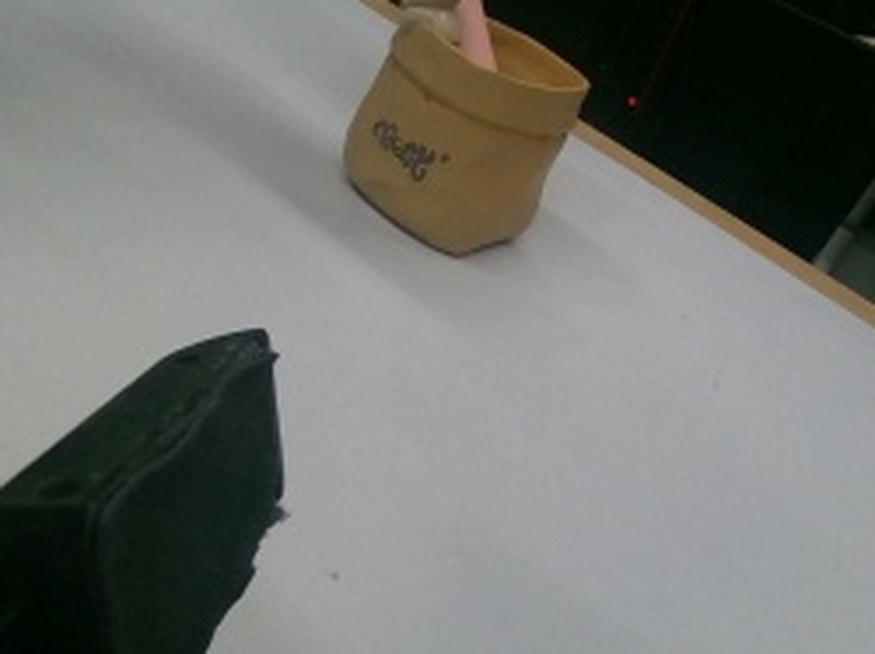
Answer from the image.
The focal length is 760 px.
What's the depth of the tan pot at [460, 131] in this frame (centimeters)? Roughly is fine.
28
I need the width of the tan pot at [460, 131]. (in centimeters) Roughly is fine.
8
